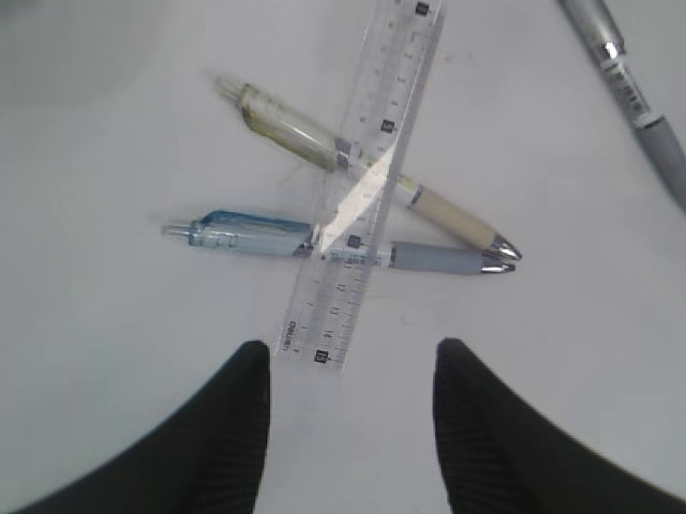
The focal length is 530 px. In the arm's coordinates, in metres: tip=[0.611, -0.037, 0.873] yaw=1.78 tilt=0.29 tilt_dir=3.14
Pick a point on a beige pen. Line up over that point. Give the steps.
Beige pen: pixel (274, 120)
Where the gripper would land: (335, 292)
Offset right in the image: about -0.025 m
Offset up in the image: about 0.073 m
Image right, in the arm's axes = (cos(yaw), sin(yaw)) = (cos(1.78), sin(1.78)) = (-0.208, 0.978)
Image up, in the arm's axes = (-sin(yaw), cos(yaw)) = (-0.978, -0.208)
Move = offset right * image right + offset up * image up = -0.025 * (-0.208, 0.978) + 0.073 * (-0.978, -0.208) = (-0.066, -0.040) m
Goal = tip + move = (0.611, -0.037) + (-0.066, -0.040) = (0.545, -0.077) m
Distance to move = sqrt((-0.066)^2 + (-0.040)^2) = 0.077 m
Lined up before moving (within 0.02 m)? 0.077 >= 0.02, so no
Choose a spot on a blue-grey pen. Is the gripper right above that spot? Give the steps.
Blue-grey pen: pixel (598, 38)
Where the gripper would land: (335, 292)
Offset right in the image: about 0.113 m
Offset up in the image: about 0.110 m
Image right, in the arm's axes = (cos(yaw), sin(yaw)) = (cos(1.78), sin(1.78)) = (-0.208, 0.978)
Image up, in the arm's axes = (-sin(yaw), cos(yaw)) = (-0.978, -0.208)
Move = offset right * image right + offset up * image up = 0.113 * (-0.208, 0.978) + 0.110 * (-0.978, -0.208) = (-0.131, 0.088) m
Goal = tip + move = (0.611, -0.037) + (-0.131, 0.088) = (0.480, 0.051) m
Distance to move = sqrt((-0.131)^2 + 0.088^2) = 0.158 m
Lined up (within 0.02 m)? 0.158 >= 0.02, so no
